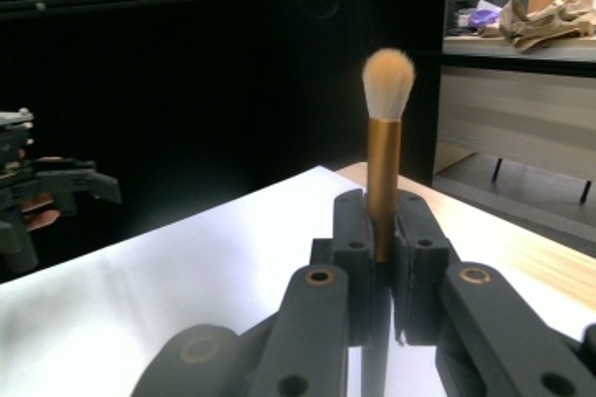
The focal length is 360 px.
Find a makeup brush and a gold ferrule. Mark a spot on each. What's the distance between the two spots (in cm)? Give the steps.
Makeup brush: at (388, 70), depth ≈ 7.7 cm
Gold ferrule: at (383, 128), depth ≈ 8.0 cm
Gap across the image ≈ 1.2 cm
Depth gap = 8.0 − 7.7 = 0.3 cm
Distance = √(gap across the image² + depth gap²) = √(1.2² + 0.3²) = 1.2 cm
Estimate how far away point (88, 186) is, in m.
0.370
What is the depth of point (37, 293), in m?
0.440
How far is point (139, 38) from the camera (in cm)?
91.8
